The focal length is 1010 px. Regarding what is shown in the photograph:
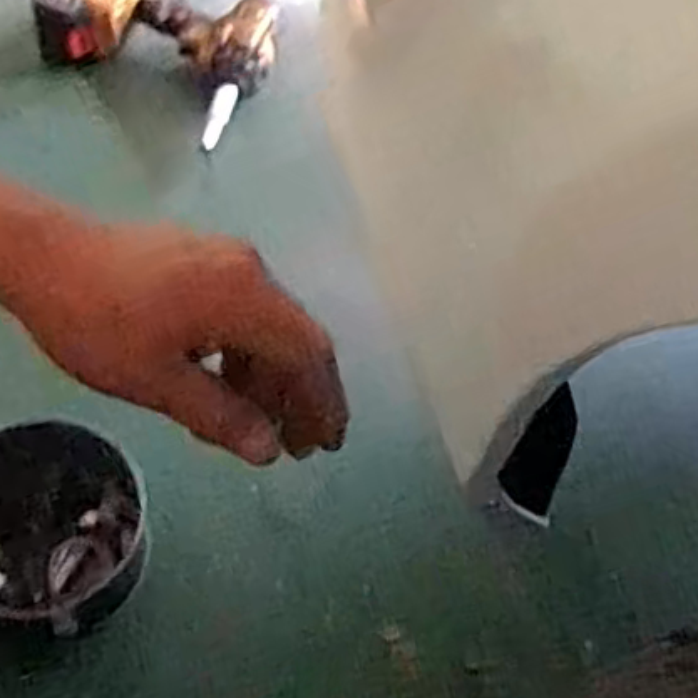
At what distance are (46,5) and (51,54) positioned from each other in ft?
0.161

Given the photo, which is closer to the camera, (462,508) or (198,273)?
(198,273)

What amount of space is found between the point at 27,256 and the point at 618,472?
588mm

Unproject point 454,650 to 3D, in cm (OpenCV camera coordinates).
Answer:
(7.9, 22.7, 75.3)

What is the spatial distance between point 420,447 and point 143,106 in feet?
1.764

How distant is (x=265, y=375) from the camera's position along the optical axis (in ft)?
1.264

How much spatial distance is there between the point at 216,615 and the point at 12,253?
484mm

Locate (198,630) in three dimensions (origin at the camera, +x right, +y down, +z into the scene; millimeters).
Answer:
(-118, 221, 783)

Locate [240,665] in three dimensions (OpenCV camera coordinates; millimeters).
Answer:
(-83, 242, 761)

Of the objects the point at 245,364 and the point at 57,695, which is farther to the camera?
the point at 57,695

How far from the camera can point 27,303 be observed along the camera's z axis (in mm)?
372

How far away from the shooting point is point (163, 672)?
762 millimetres

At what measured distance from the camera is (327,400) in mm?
392

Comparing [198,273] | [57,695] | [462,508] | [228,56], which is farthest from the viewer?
[228,56]

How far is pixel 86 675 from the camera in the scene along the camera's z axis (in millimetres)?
769

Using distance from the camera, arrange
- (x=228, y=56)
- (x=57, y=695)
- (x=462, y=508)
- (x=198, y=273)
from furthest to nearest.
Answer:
1. (x=228, y=56)
2. (x=462, y=508)
3. (x=57, y=695)
4. (x=198, y=273)

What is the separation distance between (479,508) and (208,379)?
49.6cm

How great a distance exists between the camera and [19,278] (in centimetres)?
37.2

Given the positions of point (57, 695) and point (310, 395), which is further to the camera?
point (57, 695)

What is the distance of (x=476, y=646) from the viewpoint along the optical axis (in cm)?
75.2

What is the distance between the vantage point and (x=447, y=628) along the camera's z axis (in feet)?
2.519

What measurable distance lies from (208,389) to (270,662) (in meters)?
0.439

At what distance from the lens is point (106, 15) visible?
1082 mm
